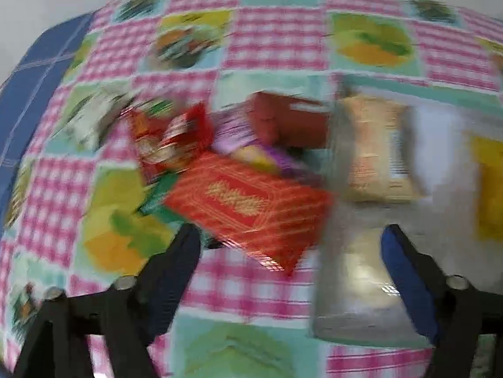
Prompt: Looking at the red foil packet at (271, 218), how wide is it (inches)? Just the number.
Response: 2.1

